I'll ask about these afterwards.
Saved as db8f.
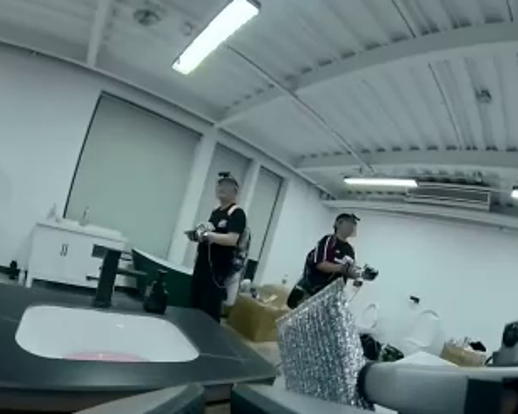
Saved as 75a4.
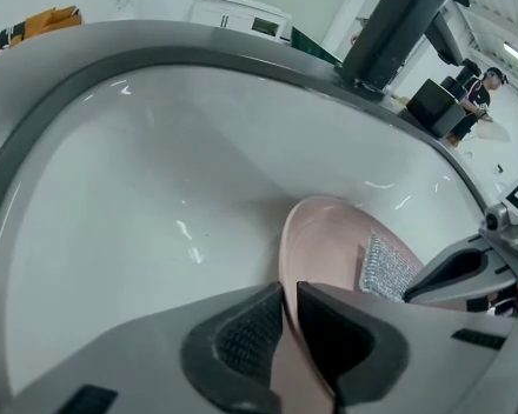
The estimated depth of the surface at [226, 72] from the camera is 0.10 m.
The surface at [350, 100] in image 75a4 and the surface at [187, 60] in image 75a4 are 0.13 m apart.
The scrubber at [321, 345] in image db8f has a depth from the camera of 0.14 m.
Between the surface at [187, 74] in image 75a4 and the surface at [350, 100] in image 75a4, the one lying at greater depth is the surface at [350, 100] in image 75a4.
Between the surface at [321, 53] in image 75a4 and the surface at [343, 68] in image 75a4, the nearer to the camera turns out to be the surface at [343, 68] in image 75a4.
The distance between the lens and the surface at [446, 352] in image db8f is 2.65 m.
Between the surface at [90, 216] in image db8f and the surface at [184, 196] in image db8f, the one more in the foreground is the surface at [90, 216] in image db8f.
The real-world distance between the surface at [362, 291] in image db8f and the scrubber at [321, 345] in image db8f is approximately 4.92 m.
